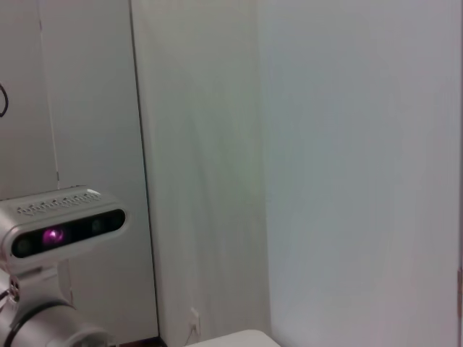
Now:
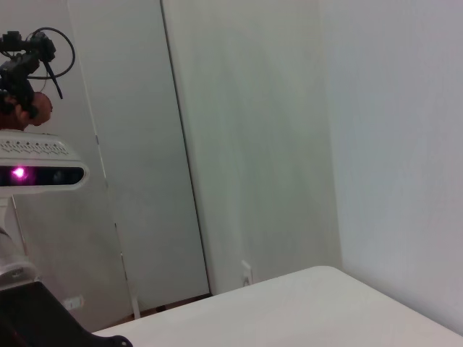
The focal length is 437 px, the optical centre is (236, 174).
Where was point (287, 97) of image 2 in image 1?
[240, 160]
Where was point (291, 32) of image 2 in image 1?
[246, 104]
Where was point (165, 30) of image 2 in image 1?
[135, 77]
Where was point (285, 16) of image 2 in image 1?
[242, 89]
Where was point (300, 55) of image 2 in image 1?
[253, 125]
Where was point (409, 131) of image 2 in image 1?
[325, 223]
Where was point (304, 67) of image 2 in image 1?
[256, 137]
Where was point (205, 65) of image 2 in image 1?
[170, 117]
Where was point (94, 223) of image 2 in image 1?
hidden
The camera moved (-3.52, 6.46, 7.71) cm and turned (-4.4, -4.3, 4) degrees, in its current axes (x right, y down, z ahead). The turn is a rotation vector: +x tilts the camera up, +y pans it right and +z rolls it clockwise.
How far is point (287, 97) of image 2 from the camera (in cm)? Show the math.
In image 1: (240, 160)
Lens distortion: small
Without the rotation = (240, 160) rotated by (4.4, 4.3, -4) degrees = (271, 125)
Shift in y = 125 - 97 = 28 px
Pixels from centre = 125 - 174 = -49 px
Depth = (focal length * move down - pixels from centre * move ahead) / shift = (437 * 6.46 - (-49) * 7.71) / 28 = (2823.02 - (-377.79)) / 28 = 3200.81 / 28 = 114.3 cm
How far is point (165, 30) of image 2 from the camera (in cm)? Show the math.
In image 1: (135, 77)
Lens distortion: small
Without the rotation = (135, 77) rotated by (4.4, 4.3, -4) degrees = (160, 49)
Shift in y = 49 - 30 = 19 px
Pixels from centre = 49 - 174 = -125 px
Depth = (focal length * move down - pixels from centre * move ahead) / shift = (437 * 6.46 - (-125) * 7.71) / 19 = (2823.02 - (-963.75)) / 19 = 3786.77 / 19 = 199.3 cm
